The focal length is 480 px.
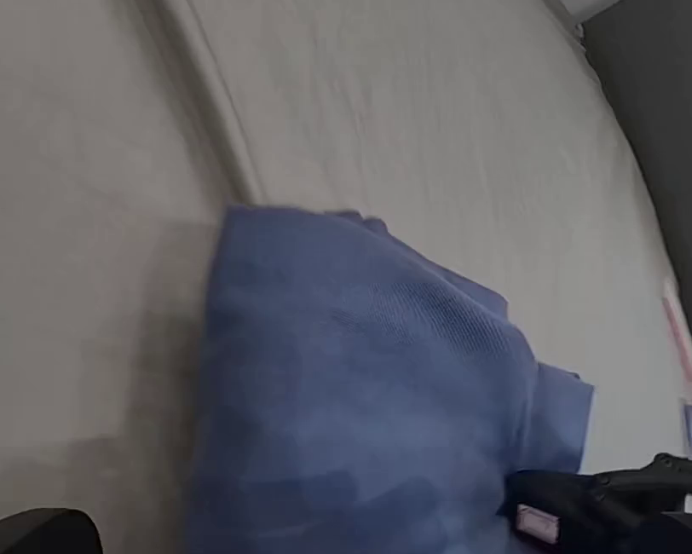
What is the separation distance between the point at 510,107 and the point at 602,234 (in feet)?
0.729

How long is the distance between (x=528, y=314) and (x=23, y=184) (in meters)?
0.295

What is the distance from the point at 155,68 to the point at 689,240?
4.129 ft

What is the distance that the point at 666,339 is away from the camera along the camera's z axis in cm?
72.0

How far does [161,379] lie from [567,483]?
18.4cm

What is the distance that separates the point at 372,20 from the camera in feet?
0.972

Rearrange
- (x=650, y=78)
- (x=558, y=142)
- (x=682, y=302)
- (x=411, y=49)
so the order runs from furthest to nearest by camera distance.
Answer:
(x=650, y=78) → (x=682, y=302) → (x=558, y=142) → (x=411, y=49)

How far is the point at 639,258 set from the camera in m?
0.713

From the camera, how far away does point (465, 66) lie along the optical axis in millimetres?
391

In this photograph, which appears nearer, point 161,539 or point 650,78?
point 161,539

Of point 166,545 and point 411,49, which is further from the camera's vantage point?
point 411,49

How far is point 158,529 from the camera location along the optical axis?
0.368 feet

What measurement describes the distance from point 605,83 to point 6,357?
5.236 feet

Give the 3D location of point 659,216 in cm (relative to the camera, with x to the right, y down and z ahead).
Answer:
(81.6, -16.3, 108.9)

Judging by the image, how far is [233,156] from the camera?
6.86 inches

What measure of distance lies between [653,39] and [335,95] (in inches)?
57.99

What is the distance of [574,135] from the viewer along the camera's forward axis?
2.051ft

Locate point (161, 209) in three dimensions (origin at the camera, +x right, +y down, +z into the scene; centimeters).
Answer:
(-5.9, -2.2, 14.6)

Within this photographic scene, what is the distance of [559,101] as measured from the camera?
25.05 inches

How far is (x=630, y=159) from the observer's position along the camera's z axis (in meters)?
1.058

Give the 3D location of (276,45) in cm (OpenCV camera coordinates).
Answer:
(-3.4, -11.1, 21.5)

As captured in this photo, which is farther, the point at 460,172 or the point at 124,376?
the point at 460,172

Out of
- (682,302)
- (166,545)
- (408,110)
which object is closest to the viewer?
(166,545)
